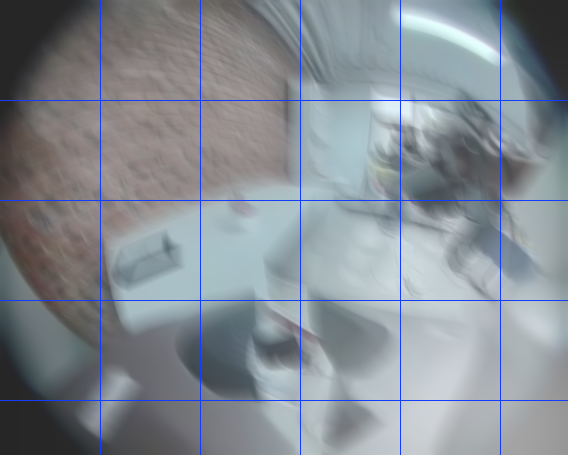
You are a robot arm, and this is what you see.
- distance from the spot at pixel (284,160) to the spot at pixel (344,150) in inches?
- Roughly 58.5 in
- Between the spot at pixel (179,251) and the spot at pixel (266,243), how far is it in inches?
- Roughly 8.8 in
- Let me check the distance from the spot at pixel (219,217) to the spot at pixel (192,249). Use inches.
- Roughly 7.8 in
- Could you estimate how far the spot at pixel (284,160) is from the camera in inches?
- Roughly 56.5 in
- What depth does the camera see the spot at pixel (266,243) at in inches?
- Roughly 12.8 in
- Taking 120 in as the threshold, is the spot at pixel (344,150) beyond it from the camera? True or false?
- False
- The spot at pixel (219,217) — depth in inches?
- Roughly 18.3 in
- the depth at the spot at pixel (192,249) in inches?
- Roughly 11.5 in
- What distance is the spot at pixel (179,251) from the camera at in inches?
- Roughly 11.1 in
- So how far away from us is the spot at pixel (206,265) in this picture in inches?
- Roughly 9.8 in
